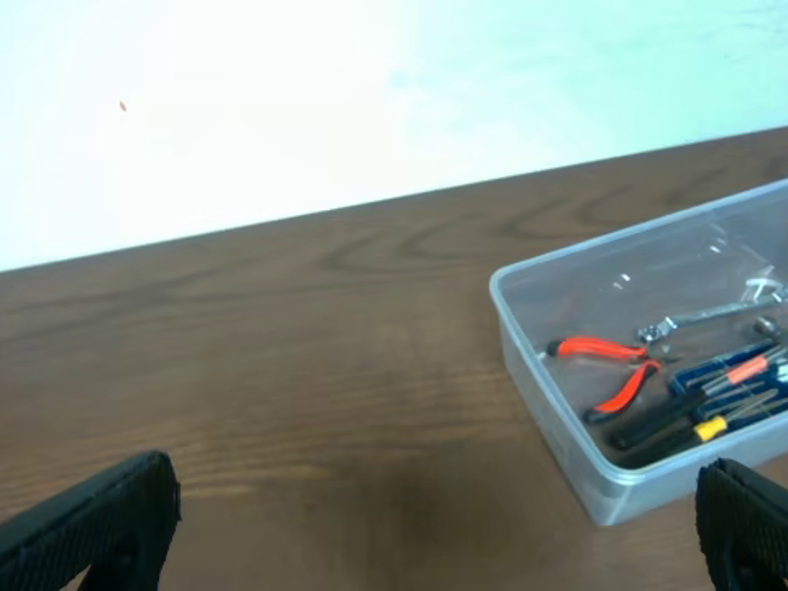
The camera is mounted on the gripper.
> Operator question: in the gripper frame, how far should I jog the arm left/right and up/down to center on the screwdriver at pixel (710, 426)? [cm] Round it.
The sideways and vertical offset from the gripper's axis to the screwdriver at pixel (710, 426) is 19 centimetres to the right and 17 centimetres down.
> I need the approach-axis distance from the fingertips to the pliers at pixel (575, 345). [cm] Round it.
Measured along the approach axis, the fingertips are short of the pliers at pixel (575, 345) by 32 centimetres.
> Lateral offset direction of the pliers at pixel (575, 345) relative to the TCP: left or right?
In the photo, the pliers at pixel (575, 345) are found to the right of the gripper.
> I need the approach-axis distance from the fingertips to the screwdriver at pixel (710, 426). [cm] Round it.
Moving straight along its axis, the tool tip reaches the level of the screwdriver at pixel (710, 426) after 23 centimetres.
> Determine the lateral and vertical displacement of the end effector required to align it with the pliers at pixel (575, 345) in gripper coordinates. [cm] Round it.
The alignment correction needed for the pliers at pixel (575, 345) in the gripper's own frame is 12 centimetres to the right and 16 centimetres down.
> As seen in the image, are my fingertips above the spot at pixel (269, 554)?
Yes.
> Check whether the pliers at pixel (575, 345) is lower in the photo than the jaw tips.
No.
